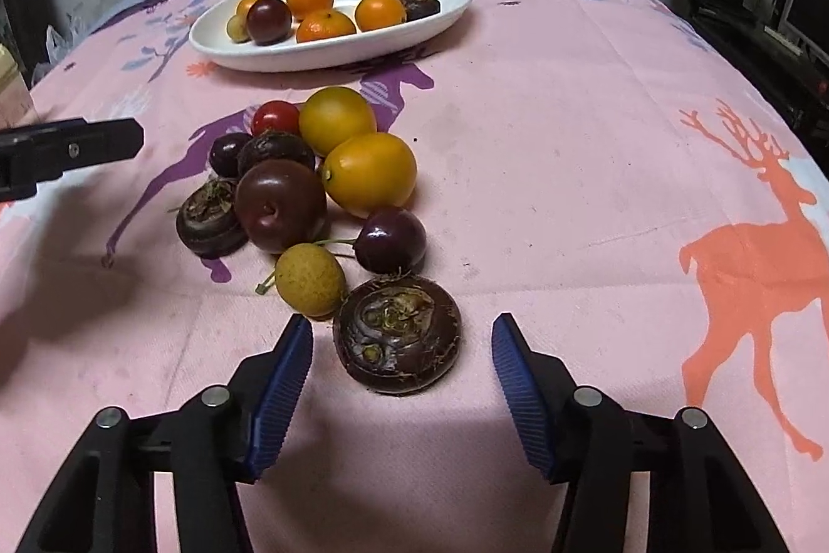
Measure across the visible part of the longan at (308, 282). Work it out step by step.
Real size: about 2.4 cm
Edge pixels: (287, 303), (336, 257)
Apparent size = sqrt((336 - 287)^2 + (303 - 257)^2) = 67 px
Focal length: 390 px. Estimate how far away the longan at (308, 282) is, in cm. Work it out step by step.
Depth = focal length * real size / apparent size = 390 * 2.4 / 67 = 14.0 cm
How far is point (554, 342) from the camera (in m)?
0.12
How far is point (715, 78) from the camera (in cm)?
23.5
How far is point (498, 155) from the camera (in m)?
0.19
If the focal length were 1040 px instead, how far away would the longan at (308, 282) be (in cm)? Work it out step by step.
Depth = focal length * real size / apparent size = 1040 * 2.4 / 67 = 37.3 cm
